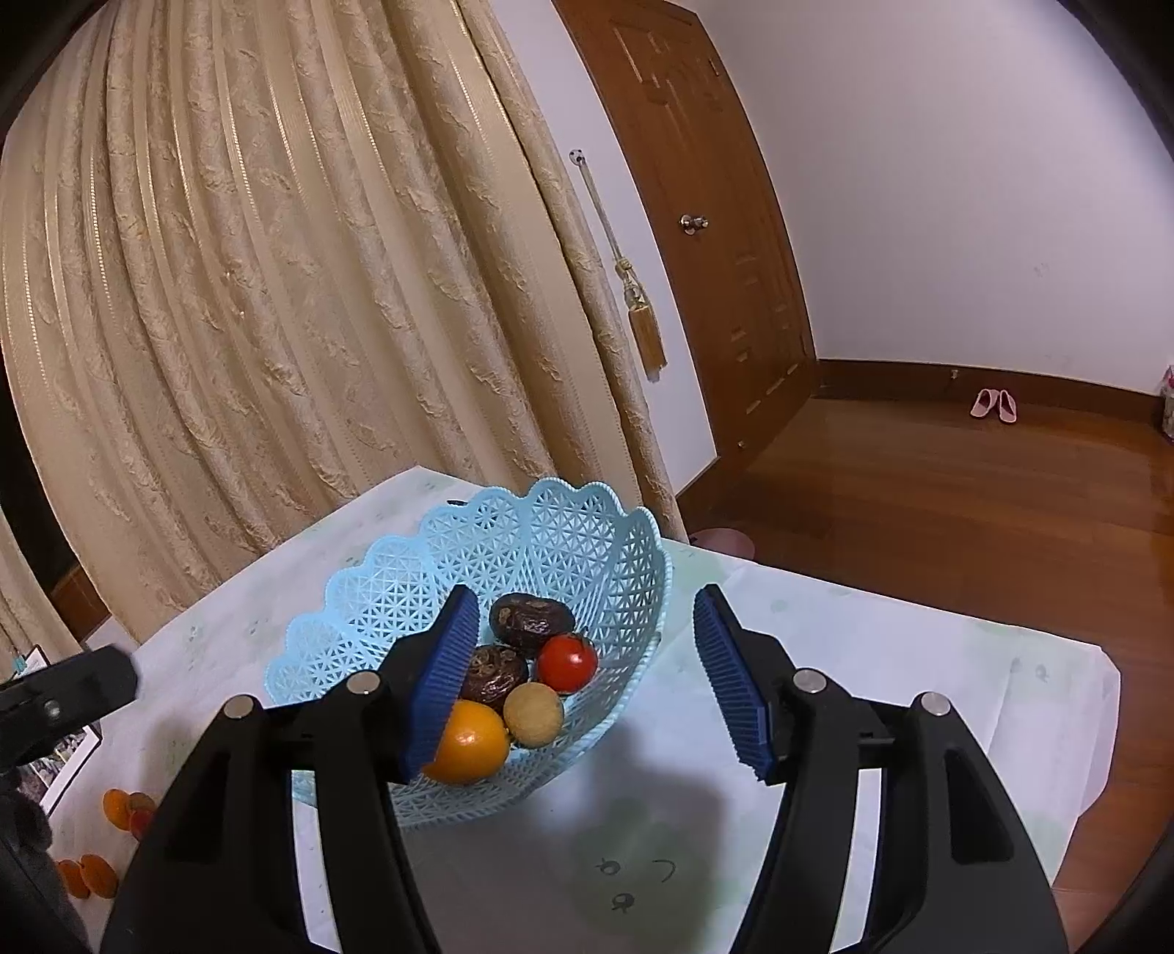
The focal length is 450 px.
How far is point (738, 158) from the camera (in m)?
1.526
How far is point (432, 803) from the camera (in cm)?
12.3
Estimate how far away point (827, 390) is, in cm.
213.5
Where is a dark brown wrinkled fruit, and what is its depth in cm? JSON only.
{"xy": [523, 621], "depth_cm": 20.6}
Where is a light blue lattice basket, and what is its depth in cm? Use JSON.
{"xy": [560, 541], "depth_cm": 26.0}
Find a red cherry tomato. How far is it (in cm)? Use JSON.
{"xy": [569, 660], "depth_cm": 18.4}
